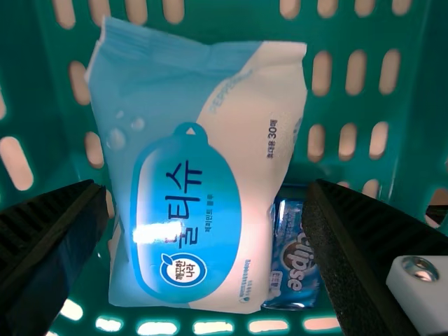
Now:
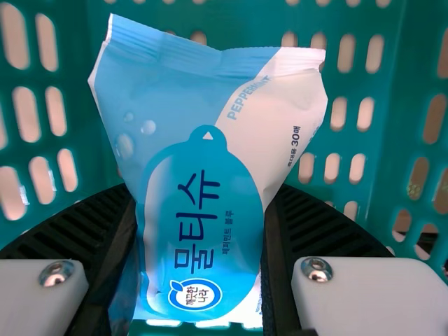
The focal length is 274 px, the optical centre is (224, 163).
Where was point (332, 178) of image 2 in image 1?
[349, 154]
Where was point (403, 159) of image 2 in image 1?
[441, 126]
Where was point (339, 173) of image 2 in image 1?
[357, 148]
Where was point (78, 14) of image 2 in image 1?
out of view
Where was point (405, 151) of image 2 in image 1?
[444, 115]
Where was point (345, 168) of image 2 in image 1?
[364, 141]
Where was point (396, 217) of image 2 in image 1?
[431, 196]
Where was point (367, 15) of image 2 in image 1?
out of view
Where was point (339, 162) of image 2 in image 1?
[356, 133]
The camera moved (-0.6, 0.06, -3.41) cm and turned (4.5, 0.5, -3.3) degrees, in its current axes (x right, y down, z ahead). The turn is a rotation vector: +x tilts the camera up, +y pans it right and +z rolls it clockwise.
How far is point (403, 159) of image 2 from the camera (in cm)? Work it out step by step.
In image 1: (441, 126)
Lens distortion: small
With the camera's turn undone = (441, 126) rotated by (-4.5, -0.5, 3.3) degrees = (437, 160)
Shift in x = 437 - 403 = 34 px
Pixels from centre = 437 - 224 = 213 px
Depth = (focal length * move right - pixels from centre * move ahead) / shift = (274 * (-0.6) - 213 * (-3.41)) / 34 = (-164.4 - (-726.33)) / 34 = 561.93 / 34 = 16.5 cm
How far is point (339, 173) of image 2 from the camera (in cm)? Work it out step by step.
In image 1: (357, 148)
Lens distortion: small
With the camera's turn undone = (357, 148) rotated by (-4.5, -0.5, 3.3) degrees = (354, 177)
Shift in x = 354 - 339 = 15 px
Pixels from centre = 354 - 224 = 130 px
Depth = (focal length * move right - pixels from centre * move ahead) / shift = (274 * (-0.6) - 130 * (-3.41)) / 15 = (-164.4 - (-443.3)) / 15 = 278.9 / 15 = 18.6 cm
